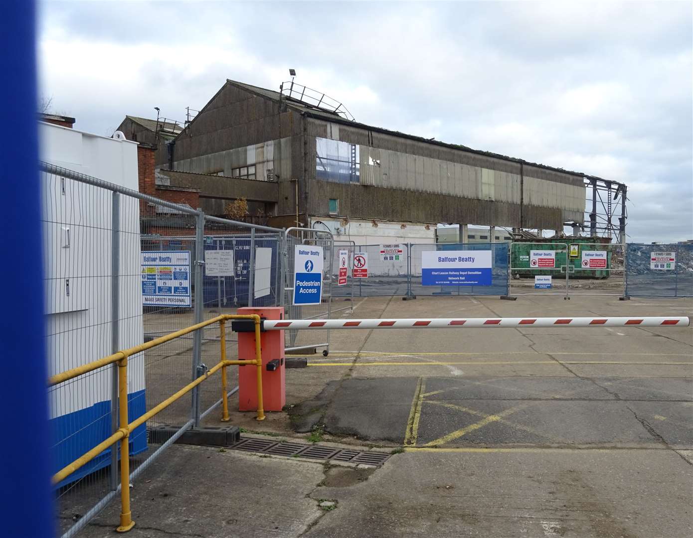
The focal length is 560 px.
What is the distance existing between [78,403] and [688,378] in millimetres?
7908

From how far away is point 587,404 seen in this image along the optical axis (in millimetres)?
6676

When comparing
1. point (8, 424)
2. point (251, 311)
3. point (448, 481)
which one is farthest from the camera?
point (251, 311)

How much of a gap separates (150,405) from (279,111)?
98.4 ft

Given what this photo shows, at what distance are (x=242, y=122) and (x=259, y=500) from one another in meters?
34.2

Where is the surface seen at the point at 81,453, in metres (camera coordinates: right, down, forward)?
(-1.87, 1.30, 3.93)

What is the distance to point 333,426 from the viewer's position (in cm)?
614

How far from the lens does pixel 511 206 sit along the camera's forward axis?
45719mm

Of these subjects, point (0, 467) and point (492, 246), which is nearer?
point (0, 467)

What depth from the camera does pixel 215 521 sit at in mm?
3904

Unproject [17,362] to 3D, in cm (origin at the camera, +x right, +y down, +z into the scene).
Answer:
(-60, 17, 102)

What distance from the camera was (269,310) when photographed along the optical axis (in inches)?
257

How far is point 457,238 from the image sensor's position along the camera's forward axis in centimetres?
4675

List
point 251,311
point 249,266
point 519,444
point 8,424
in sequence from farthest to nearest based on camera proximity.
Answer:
point 249,266
point 251,311
point 519,444
point 8,424

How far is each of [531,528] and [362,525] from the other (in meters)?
1.14

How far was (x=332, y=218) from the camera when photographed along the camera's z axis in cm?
3369

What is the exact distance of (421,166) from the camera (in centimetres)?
3888

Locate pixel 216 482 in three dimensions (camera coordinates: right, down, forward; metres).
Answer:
(-1.07, 1.75, 4.58)

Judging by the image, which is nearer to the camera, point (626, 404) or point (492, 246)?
point (626, 404)

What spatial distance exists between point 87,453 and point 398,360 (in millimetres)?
6888

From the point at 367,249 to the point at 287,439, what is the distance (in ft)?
57.5

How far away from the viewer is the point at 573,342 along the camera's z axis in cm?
1123

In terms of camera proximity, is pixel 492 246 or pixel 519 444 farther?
pixel 492 246
